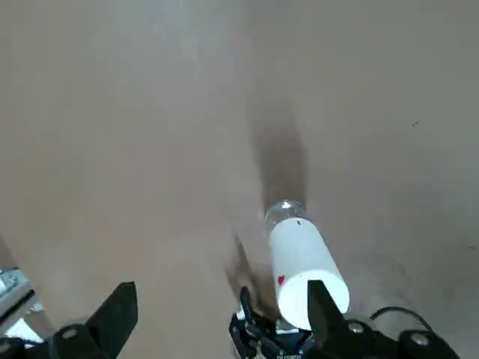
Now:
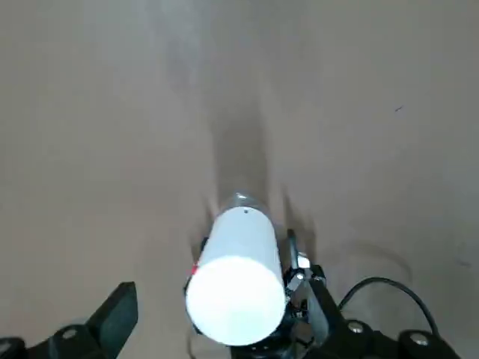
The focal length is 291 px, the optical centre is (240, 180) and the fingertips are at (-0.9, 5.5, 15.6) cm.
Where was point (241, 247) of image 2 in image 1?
[313, 262]
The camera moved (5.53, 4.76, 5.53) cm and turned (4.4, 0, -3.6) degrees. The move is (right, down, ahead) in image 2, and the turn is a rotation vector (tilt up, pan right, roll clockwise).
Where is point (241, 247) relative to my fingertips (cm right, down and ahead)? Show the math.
Match in image 1: (313, 262)
Lens distortion: small
Corrected for the turn = (313, 262) rotated by (-4.4, 0, 3.6) degrees = (309, 291)
Shift in x = 309 - 241 = 68 px
Pixels from centre = 309 - 240 = 69 px
Depth = (focal length × move right - pixels from centre × move ahead) / shift = (291 × 5.53 - 69 × 5.53) / 68 = (1609.23 - 381.57) / 68 = 1227.66 / 68 = 18.1 cm
Right of the camera = (x - centre x) × depth / focal length = (241 - 240) × 18.1 / 291 = 0.1 cm
Down from the camera = (y - centre y) × depth / focal length = (247 - 180) × 18.1 / 291 = 4.2 cm
Offset = (right, down, depth) - fingertips = (0.1, 4.2, 18.1) - (-0.9, 5.5, 15.6) = (1.0, -1.3, 2.5) cm
Is that point where the fingertips would close? no
